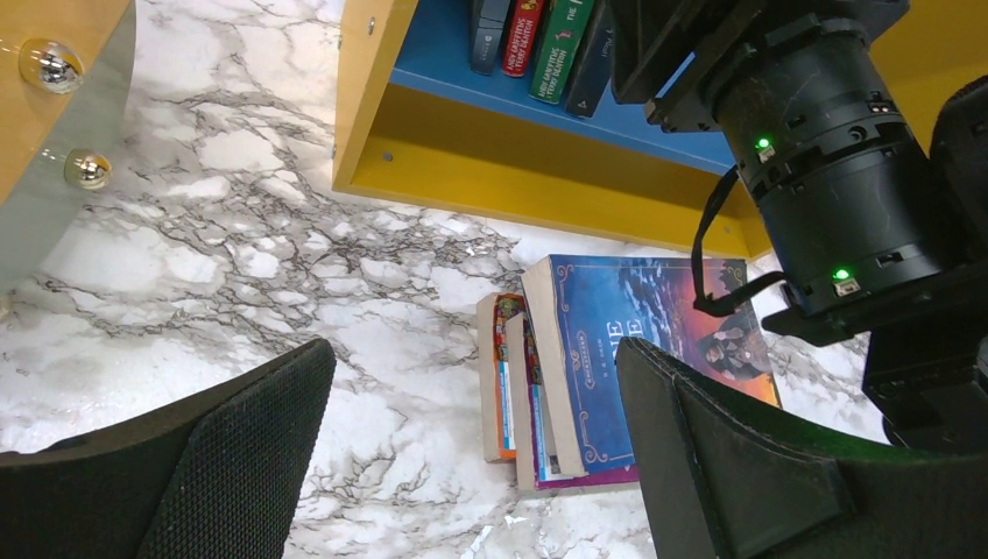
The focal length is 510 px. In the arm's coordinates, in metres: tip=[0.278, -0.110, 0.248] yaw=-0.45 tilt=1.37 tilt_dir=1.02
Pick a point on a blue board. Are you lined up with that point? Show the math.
Blue board: pixel (430, 70)
Going straight down, the gripper lands at: (332, 457)
Gap right in the image ≈ 0.005 m
Gap up in the image ≈ 0.216 m
Image right, in the arm's axes = (cos(yaw), sin(yaw)) = (cos(-0.45), sin(-0.45)) = (0.900, -0.435)
Image up, in the arm's axes = (-sin(yaw), cos(yaw)) = (0.435, 0.900)
Move = gap right × image right + gap up × image up = 0.005 × (0.900, -0.435) + 0.216 × (0.435, 0.900) = (0.098, 0.192) m
Target = tip + move = (0.278, -0.110) + (0.098, 0.192) = (0.376, 0.082) m
Length of the move = √(0.098² + 0.192²) = 0.216 m
Lined up (within 0.02 m)? 0.216 ≥ 0.02, so no
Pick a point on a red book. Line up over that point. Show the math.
Red book: pixel (520, 35)
Going straight down, the gripper lands at: (332, 457)
Gap right in the image ≈ 0.052 m
Gap up in the image ≈ 0.236 m
Image right, in the arm's axes = (cos(yaw), sin(yaw)) = (cos(-0.45), sin(-0.45)) = (0.900, -0.435)
Image up, in the arm's axes = (-sin(yaw), cos(yaw)) = (0.435, 0.900)
Move = gap right × image right + gap up × image up = 0.052 × (0.900, -0.435) + 0.236 × (0.435, 0.900) = (0.149, 0.190) m
Target = tip + move = (0.278, -0.110) + (0.149, 0.190) = (0.427, 0.080) m
Length of the move = √(0.149² + 0.190²) = 0.241 m
Already lined up (within 0.02 m)? 0.241 ≥ 0.02, so no
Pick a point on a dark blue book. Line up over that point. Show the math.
Dark blue book: pixel (591, 66)
Going straight down, the gripper lands at: (332, 457)
Gap right in the image ≈ 0.100 m
Gap up in the image ≈ 0.224 m
Image right, in the arm's axes = (cos(yaw), sin(yaw)) = (cos(-0.45), sin(-0.45)) = (0.900, -0.435)
Image up, in the arm's axes = (-sin(yaw), cos(yaw)) = (0.435, 0.900)
Move = gap right × image right + gap up × image up = 0.100 × (0.900, -0.435) + 0.224 × (0.435, 0.900) = (0.187, 0.158) m
Target = tip + move = (0.278, -0.110) + (0.187, 0.158) = (0.465, 0.048) m
Length of the move = √(0.187² + 0.158²) = 0.245 m
Already lined up (within 0.02 m)? 0.245 ≥ 0.02, so no
